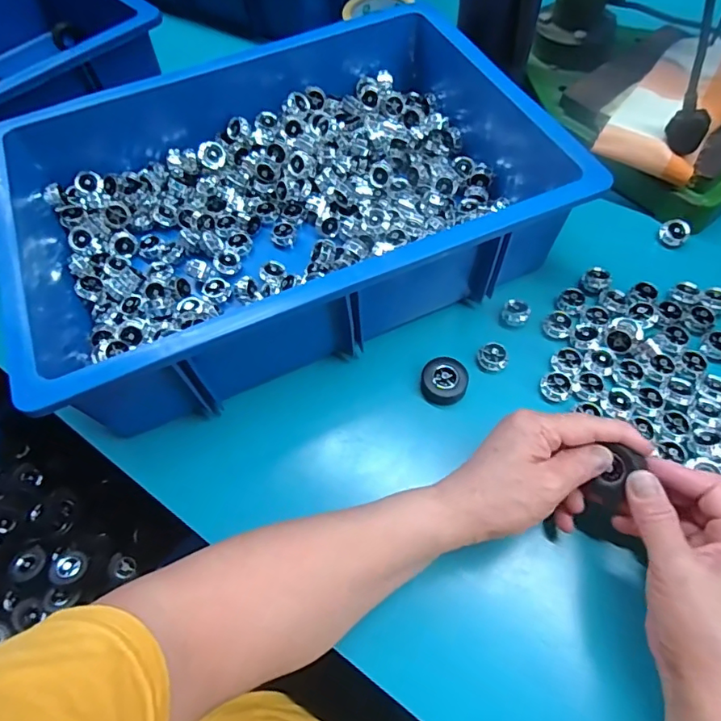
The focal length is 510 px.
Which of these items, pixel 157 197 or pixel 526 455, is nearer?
pixel 526 455

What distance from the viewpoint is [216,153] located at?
1.715ft

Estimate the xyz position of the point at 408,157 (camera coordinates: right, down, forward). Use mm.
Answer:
(50, -215, 536)

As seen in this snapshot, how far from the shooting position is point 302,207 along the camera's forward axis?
1.667ft

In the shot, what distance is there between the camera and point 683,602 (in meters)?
0.269

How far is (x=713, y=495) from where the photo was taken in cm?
30.3

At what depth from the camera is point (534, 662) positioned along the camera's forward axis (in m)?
0.332

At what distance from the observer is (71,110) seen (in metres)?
0.487

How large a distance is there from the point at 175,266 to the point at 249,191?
0.354 ft

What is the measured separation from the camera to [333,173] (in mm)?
509

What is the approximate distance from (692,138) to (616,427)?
31.2cm

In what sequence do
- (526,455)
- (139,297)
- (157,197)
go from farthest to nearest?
(157,197), (139,297), (526,455)

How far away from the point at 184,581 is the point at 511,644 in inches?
8.39

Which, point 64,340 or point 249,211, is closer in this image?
point 64,340

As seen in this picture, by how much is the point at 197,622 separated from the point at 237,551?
0.043 metres

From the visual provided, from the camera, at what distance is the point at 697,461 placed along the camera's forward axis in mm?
372

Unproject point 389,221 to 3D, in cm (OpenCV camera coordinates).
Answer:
(2.7, -12.8, 46.7)

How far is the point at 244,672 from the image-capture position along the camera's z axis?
300mm

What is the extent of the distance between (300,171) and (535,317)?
268 mm

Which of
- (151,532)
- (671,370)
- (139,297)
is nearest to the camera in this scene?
(671,370)

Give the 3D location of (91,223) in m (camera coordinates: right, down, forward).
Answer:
(-0.260, -0.133, 0.495)

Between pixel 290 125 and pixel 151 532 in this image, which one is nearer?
pixel 290 125

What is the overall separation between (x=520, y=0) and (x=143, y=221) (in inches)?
16.69
